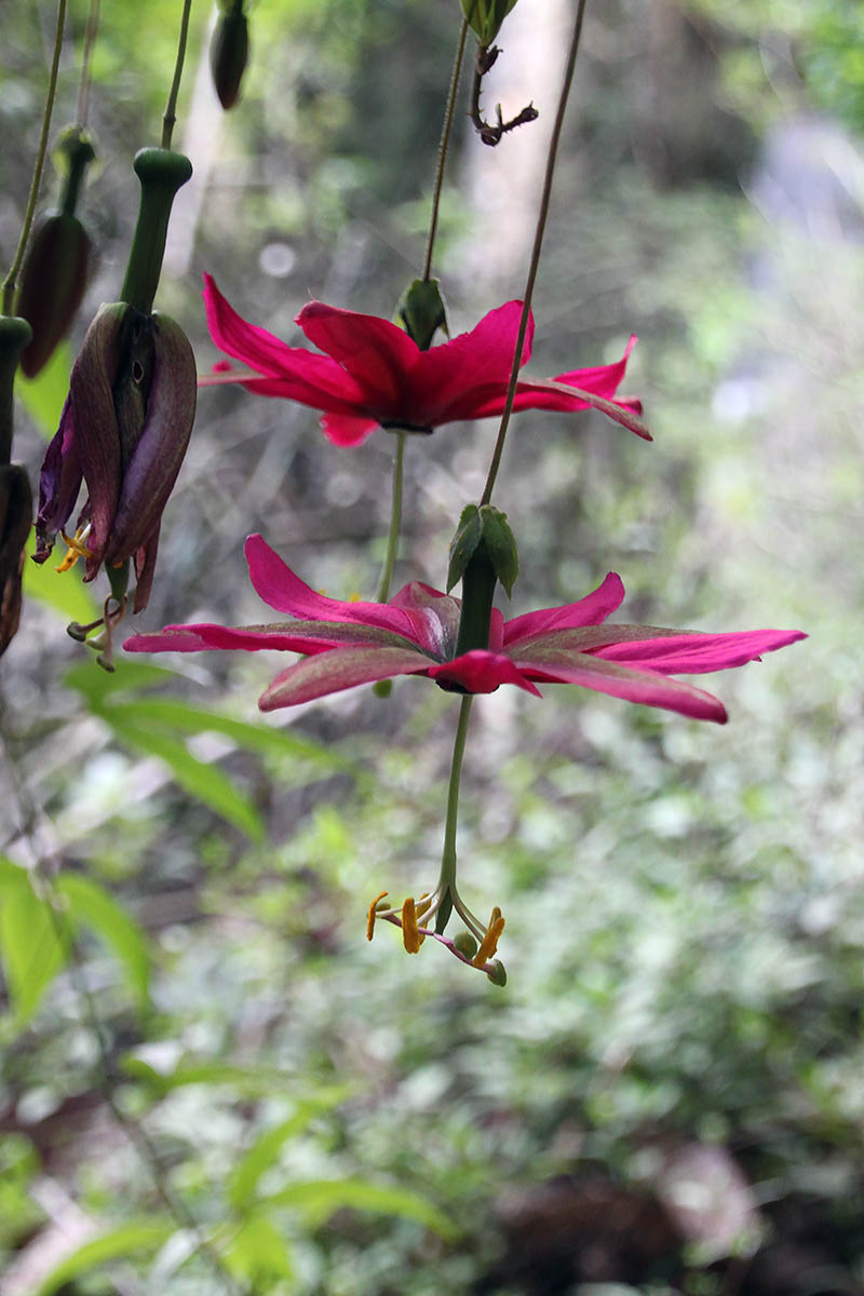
The z-distance from the camera to the magenta petal near (699, 650) is 30.8cm.
The distance separating the magenta petal near (699, 650) and the pink petal near (268, 636) is roughly 7.1cm.
Measured from the camera, the pink petal near (268, 636) is 30.0cm away.
In the real scene, the pink passion flower near (476, 670) and point (477, 610) are separated by 4.2cm, point to point.
The distance from the camera to point (4, 588) is 32.2cm.
